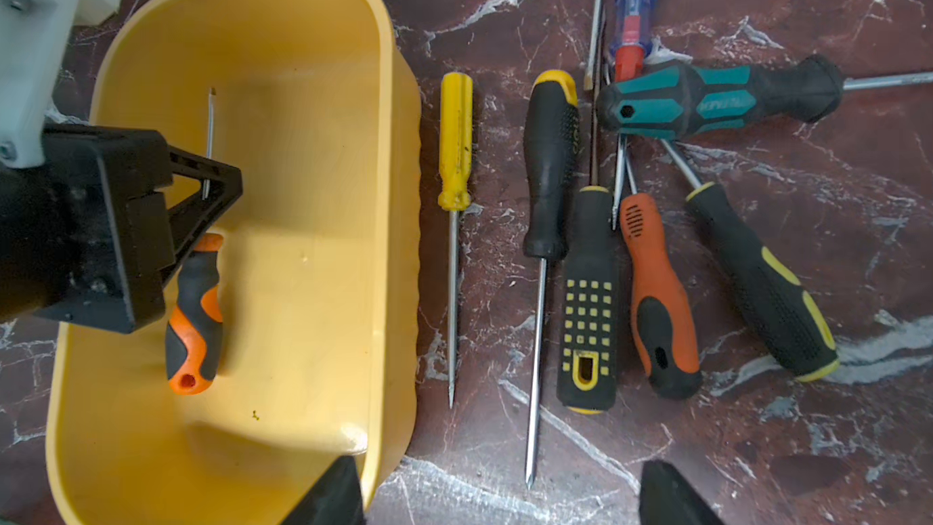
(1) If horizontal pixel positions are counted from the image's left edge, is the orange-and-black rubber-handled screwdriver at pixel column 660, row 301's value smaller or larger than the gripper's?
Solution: larger
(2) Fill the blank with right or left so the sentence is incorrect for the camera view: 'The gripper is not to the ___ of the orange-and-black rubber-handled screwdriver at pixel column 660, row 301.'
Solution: left
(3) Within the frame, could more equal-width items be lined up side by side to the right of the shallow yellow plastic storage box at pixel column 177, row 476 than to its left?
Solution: yes
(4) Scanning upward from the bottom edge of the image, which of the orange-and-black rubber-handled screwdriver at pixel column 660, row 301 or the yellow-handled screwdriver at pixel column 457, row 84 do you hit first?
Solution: the orange-and-black rubber-handled screwdriver
